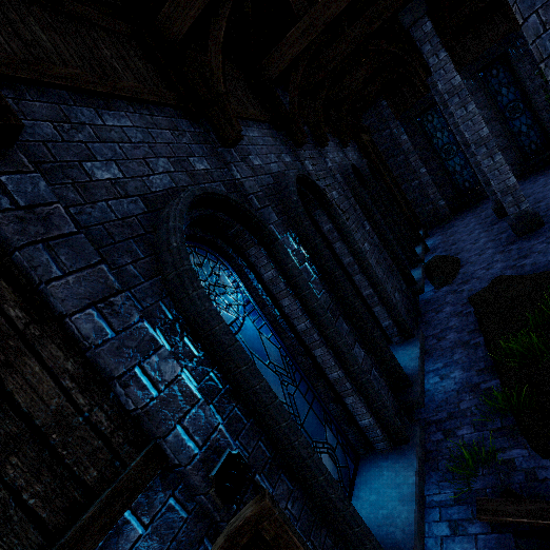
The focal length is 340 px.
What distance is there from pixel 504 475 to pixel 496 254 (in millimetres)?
7874

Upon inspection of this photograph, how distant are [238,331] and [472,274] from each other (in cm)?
857

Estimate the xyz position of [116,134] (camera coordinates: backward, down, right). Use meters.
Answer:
(-3.27, -1.31, -1.48)

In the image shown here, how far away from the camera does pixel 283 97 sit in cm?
878

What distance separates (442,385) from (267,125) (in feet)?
19.5

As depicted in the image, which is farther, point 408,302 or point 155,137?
point 408,302

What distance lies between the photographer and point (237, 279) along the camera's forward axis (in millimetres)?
4336

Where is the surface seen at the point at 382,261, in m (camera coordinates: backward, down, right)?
(-9.00, -0.33, 2.89)

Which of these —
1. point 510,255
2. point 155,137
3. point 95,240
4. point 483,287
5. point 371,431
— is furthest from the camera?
point 510,255

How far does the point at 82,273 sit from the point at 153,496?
151 centimetres

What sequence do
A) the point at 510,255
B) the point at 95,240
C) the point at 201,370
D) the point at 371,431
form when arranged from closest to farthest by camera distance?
1. the point at 95,240
2. the point at 201,370
3. the point at 371,431
4. the point at 510,255

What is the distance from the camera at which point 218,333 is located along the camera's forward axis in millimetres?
2724

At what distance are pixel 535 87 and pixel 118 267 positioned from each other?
64.6 feet

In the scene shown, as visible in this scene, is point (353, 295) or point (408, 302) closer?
point (353, 295)

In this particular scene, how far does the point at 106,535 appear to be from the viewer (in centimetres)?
179

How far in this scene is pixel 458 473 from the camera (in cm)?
411

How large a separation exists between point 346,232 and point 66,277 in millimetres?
5527

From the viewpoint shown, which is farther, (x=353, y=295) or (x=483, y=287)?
(x=483, y=287)

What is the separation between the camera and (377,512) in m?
3.67

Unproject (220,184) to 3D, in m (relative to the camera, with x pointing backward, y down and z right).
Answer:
(-4.32, -1.12, -0.68)

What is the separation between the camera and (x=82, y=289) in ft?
7.22

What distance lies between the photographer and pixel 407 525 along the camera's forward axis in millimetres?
3382

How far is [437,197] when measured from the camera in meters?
17.7
